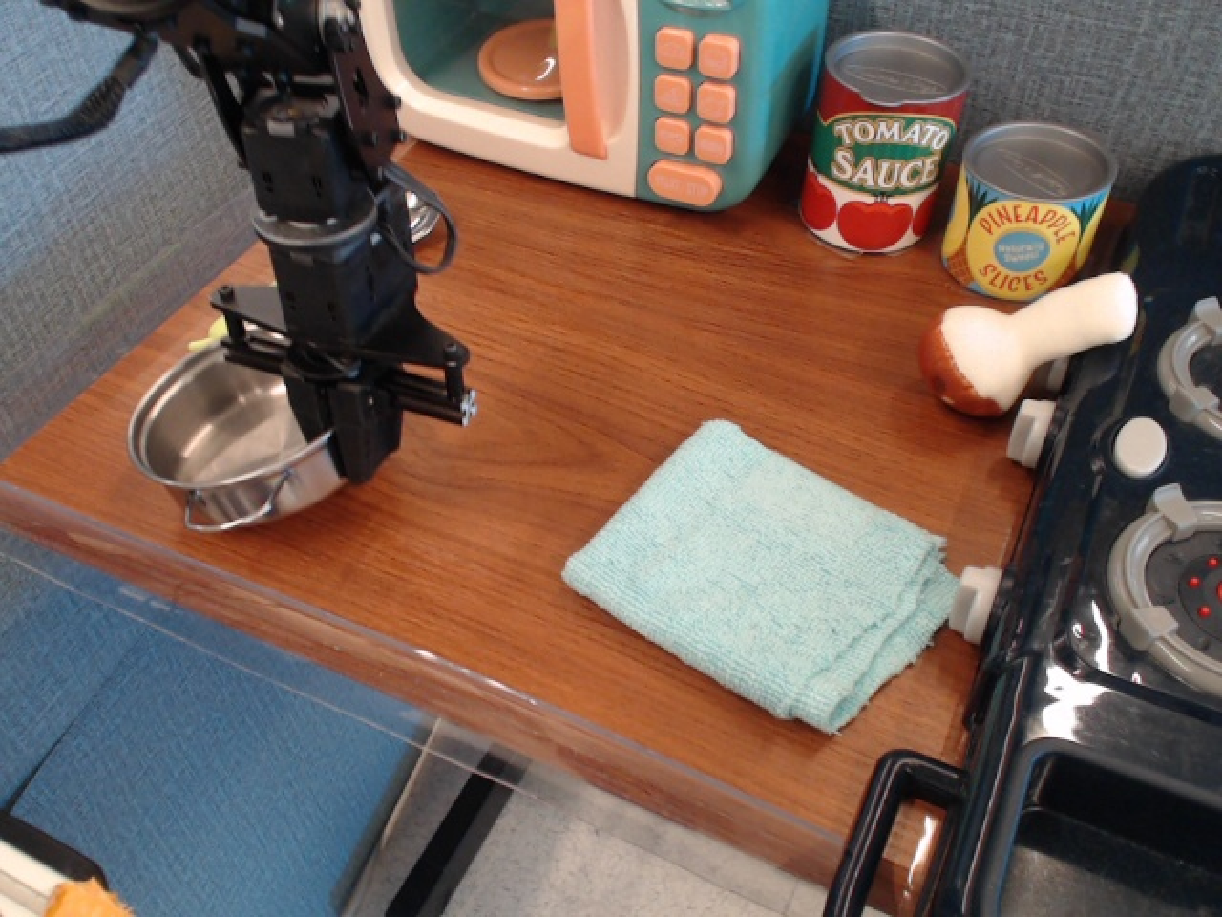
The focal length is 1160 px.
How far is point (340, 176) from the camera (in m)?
0.366
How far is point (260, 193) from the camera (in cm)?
36.9
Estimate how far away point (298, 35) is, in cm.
31.9
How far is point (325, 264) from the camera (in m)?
0.379
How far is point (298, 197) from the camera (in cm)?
36.7
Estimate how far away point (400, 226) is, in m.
0.408
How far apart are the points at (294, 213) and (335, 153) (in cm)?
2.5
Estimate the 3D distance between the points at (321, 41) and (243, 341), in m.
0.138
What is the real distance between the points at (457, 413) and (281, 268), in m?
0.076
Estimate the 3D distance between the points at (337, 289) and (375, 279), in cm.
2.0
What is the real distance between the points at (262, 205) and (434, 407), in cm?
8.9
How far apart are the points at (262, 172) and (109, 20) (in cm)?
6.9
